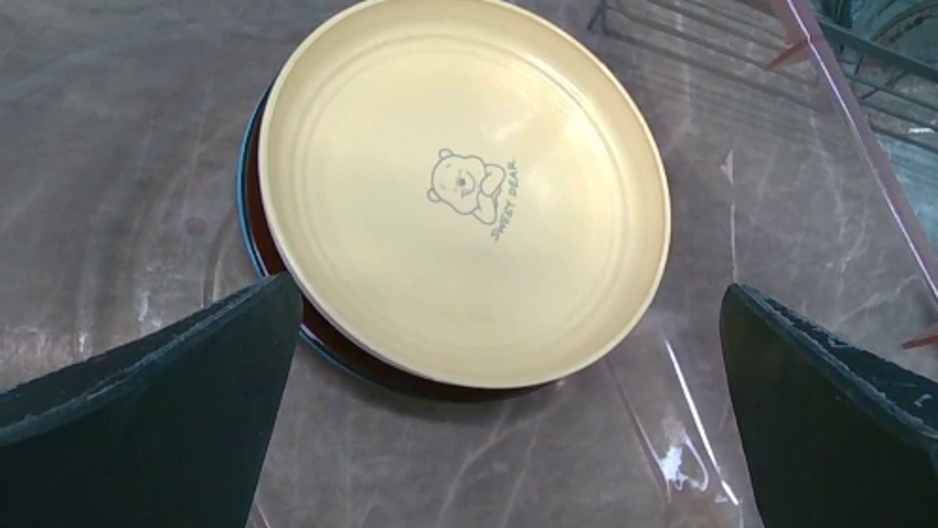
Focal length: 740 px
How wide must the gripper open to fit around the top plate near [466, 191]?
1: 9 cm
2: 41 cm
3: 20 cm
3: 20 cm
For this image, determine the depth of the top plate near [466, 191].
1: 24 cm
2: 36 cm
2: 36 cm
